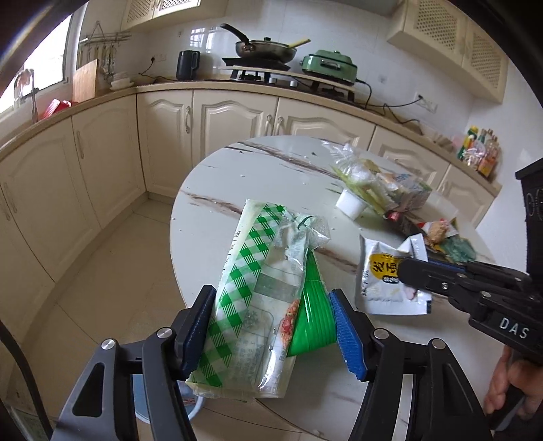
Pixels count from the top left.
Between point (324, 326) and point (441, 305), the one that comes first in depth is point (324, 326).
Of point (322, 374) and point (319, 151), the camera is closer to point (322, 374).
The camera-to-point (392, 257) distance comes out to 159 mm.
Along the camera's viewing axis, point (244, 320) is 103 mm out.
